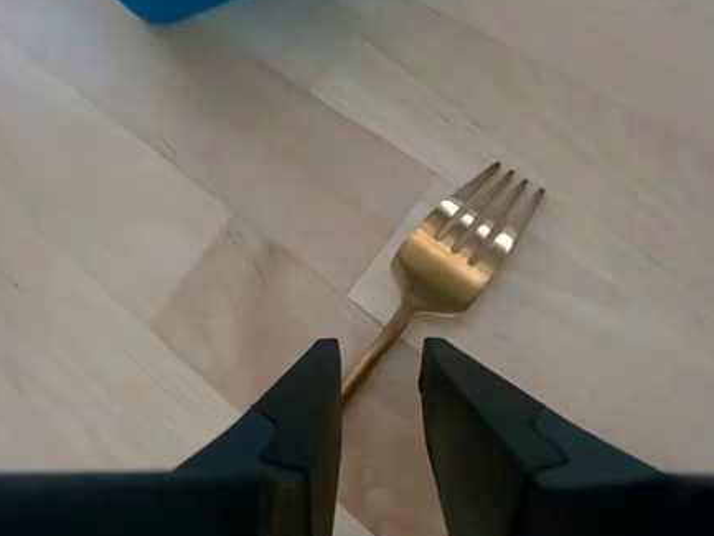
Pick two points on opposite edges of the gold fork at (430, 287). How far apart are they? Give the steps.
Actual size ≈ 2.4 cm
Opposite edges: (393, 260), (462, 311)
Size in the image = sqrt((462 - 393)^2 + (311 - 260)^2) = 86 px
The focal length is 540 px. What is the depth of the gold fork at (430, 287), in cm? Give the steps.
Depth = focal length * actual size / size in the image = 540 * 2.4 / 86 = 15.1 cm
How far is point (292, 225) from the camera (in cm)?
17.2
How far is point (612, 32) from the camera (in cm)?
16.2
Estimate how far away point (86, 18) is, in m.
0.21
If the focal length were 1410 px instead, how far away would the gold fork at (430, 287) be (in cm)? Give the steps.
Depth = focal length * actual size / size in the image = 1410 * 2.4 / 86 = 39.3 cm
